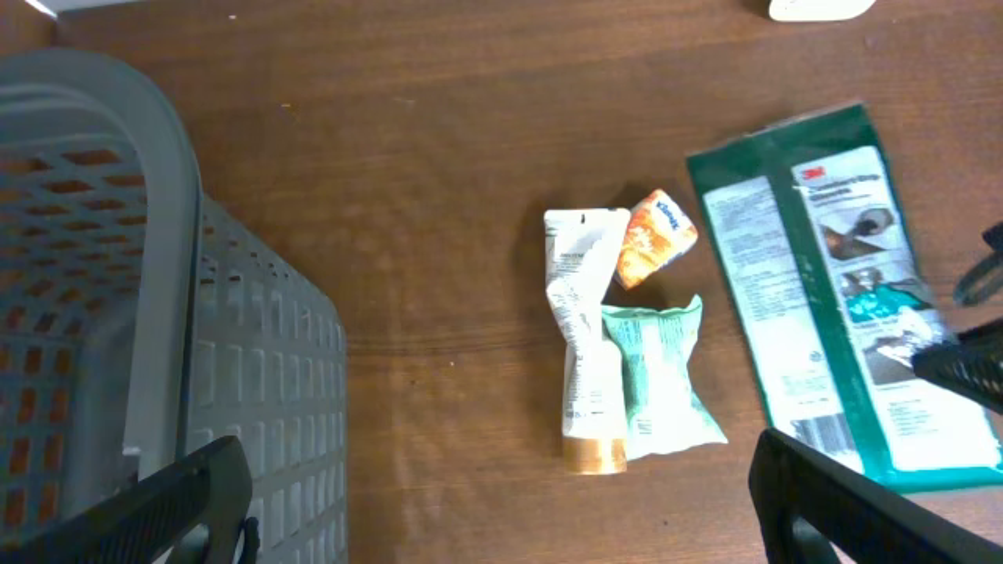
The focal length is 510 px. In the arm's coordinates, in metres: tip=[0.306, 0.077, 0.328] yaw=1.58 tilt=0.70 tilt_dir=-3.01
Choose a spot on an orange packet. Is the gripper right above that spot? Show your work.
Orange packet: pixel (660, 240)
Going straight down, the gripper lands at: (542, 418)
Gap right in the picture ≈ 0.098 m
Gap up in the picture ≈ 0.143 m
Picture right, in the arm's axes = (cos(yaw), sin(yaw)) = (cos(1.58), sin(1.58)) = (-0.009, 1.000)
Picture up, in the arm's axes = (-sin(yaw), cos(yaw)) = (-1.000, -0.009)
Move = gap right * picture right + gap up * picture up = 0.098 * (-0.009, 1.000) + 0.143 * (-1.000, -0.009) = (-0.144, 0.097) m
New position = tip + move = (0.306, 0.077) + (-0.144, 0.097) = (0.162, 0.174) m
Length of the move = sqrt((-0.144)^2 + 0.097^2) = 0.174 m
Lined up (within 0.02 m)? 0.174 >= 0.02, so no
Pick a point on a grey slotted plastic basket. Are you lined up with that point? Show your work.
Grey slotted plastic basket: pixel (173, 337)
Going straight down, the gripper lands at: (542, 418)
Gap right in the picture ≈ -0.114 m
Gap up in the picture ≈ 0.030 m
Picture right, in the arm's axes = (cos(yaw), sin(yaw)) = (cos(1.58), sin(1.58)) = (-0.009, 1.000)
Picture up, in the arm's axes = (-sin(yaw), cos(yaw)) = (-1.000, -0.009)
Move = gap right * picture right + gap up * picture up = -0.114 * (-0.009, 1.000) + 0.030 * (-1.000, -0.009) = (-0.029, -0.114) m
New position = tip + move = (0.306, 0.077) + (-0.029, -0.114) = (0.277, -0.037) m
Length of the move = sqrt((-0.029)^2 + (-0.114)^2) = 0.118 m
Lined up (within 0.02 m)? 0.118 >= 0.02, so no
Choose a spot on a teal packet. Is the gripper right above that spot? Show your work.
Teal packet: pixel (669, 422)
Going straight down, the gripper lands at: (542, 418)
Gap right in the picture ≈ 0.095 m
Gap up in the picture ≈ -0.001 m
Picture right, in the arm's axes = (cos(yaw), sin(yaw)) = (cos(1.58), sin(1.58)) = (-0.009, 1.000)
Picture up, in the arm's axes = (-sin(yaw), cos(yaw)) = (-1.000, -0.009)
Move = gap right * picture right + gap up * picture up = 0.095 * (-0.009, 1.000) + (-0.001) * (-1.000, -0.009) = (0.000, 0.095) m
New position = tip + move = (0.306, 0.077) + (0.000, 0.095) = (0.306, 0.172) m
Length of the move = sqrt(0.000^2 + 0.095^2) = 0.095 m
Lined up (within 0.02 m)? 0.095 >= 0.02, so no
